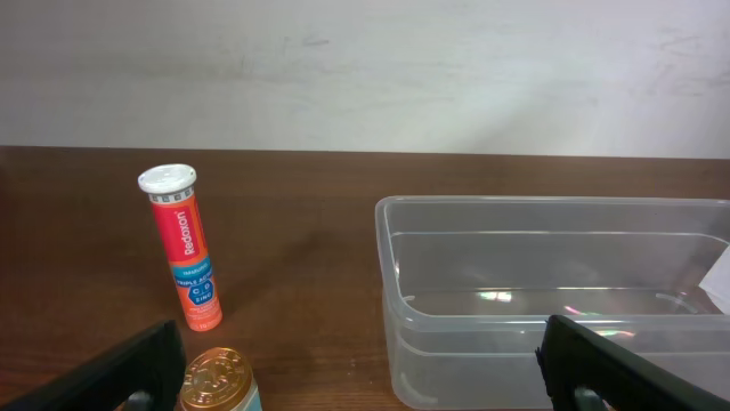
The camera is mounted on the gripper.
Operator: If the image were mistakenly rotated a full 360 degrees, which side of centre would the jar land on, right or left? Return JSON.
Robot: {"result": "left"}
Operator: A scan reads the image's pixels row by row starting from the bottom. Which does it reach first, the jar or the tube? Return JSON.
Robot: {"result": "the jar"}
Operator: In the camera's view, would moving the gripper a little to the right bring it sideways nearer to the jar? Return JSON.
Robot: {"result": "no"}
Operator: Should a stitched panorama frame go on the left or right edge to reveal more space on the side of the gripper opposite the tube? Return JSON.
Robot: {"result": "right"}
